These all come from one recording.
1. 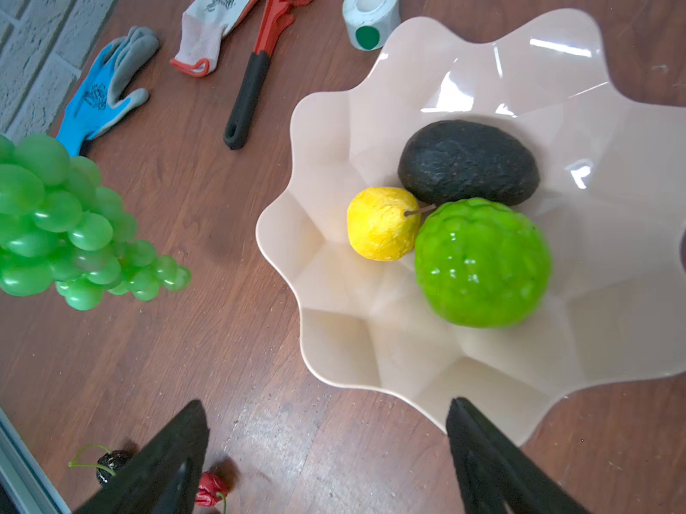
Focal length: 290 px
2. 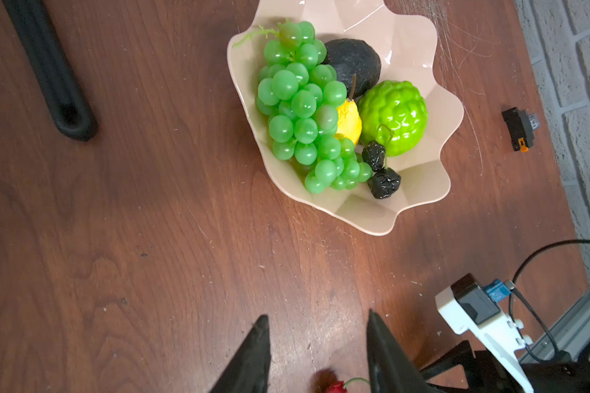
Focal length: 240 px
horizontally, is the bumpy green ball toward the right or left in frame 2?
right

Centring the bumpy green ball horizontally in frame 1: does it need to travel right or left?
left

